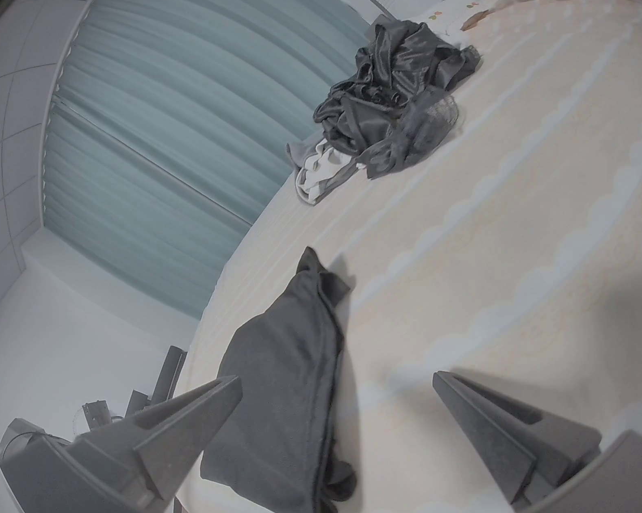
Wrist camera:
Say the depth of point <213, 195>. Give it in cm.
153.9 centimeters
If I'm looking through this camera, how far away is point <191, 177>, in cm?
143.3 centimeters
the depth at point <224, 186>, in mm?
1513 millimeters
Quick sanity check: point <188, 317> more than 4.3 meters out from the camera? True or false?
false
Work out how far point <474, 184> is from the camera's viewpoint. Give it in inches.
5.1 inches
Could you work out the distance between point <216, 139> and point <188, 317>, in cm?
206.1 centimeters
